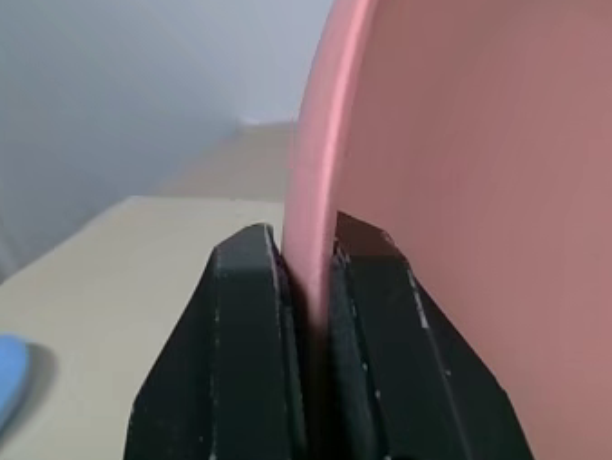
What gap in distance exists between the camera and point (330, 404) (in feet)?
0.240

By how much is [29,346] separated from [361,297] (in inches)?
24.80

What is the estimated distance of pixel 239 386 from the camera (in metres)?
0.064

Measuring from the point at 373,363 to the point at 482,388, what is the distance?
0.033ft

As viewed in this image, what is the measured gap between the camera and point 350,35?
82 mm

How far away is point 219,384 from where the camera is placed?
64mm

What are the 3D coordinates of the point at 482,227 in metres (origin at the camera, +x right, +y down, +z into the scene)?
(0.031, -0.001, 0.133)

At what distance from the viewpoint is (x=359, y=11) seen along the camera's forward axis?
82 mm

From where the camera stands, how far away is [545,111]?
149mm

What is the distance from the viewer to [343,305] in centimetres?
7.3

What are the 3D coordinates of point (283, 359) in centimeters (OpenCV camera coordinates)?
(-0.2, 1.2, 6.7)

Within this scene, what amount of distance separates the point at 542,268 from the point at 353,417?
0.294 ft

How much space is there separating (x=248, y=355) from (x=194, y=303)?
0.010 meters

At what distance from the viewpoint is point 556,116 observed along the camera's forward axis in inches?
5.98

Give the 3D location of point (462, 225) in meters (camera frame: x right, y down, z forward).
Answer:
(0.027, -0.001, 0.128)

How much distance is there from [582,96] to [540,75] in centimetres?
1.7

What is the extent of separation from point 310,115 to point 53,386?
20.78 inches

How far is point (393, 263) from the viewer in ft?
0.248
